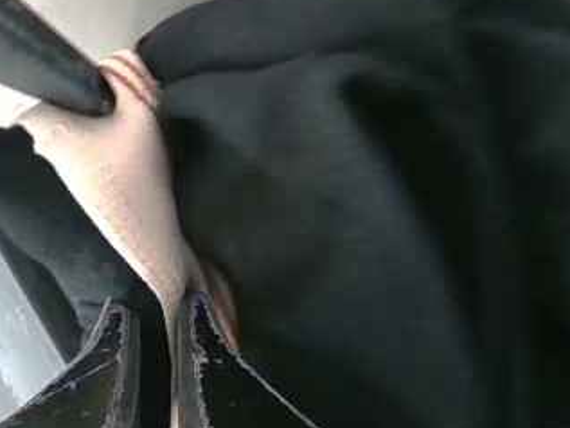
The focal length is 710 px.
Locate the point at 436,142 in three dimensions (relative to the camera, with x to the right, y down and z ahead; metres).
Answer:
(0.019, -0.009, 0.095)

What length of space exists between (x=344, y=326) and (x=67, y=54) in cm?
6.6

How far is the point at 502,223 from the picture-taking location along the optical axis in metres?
0.093

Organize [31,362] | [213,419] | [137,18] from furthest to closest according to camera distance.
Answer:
1. [31,362]
2. [137,18]
3. [213,419]

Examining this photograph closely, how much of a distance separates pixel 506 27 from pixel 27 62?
0.079m

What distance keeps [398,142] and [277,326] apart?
0.129 ft

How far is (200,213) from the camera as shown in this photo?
128mm

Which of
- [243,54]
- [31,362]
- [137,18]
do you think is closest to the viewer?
[243,54]

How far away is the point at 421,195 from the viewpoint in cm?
9.7

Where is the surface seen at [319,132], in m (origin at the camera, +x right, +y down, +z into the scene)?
(0.005, -0.012, 0.101)

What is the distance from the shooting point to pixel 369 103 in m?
0.098

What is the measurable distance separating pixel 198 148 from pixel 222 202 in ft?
0.038

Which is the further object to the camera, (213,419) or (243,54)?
(243,54)

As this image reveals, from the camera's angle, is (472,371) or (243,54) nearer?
(472,371)

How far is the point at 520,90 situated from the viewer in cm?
9.2

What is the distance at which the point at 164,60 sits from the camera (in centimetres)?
13.5

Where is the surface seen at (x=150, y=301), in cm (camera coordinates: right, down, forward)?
(-2.6, 1.7, 13.2)

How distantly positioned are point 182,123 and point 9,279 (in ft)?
0.615

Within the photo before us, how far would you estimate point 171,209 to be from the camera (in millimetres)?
133

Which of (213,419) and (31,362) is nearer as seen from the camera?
(213,419)

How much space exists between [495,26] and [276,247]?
1.82 inches

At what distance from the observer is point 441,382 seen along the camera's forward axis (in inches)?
3.88

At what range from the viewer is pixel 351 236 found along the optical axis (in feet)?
0.336
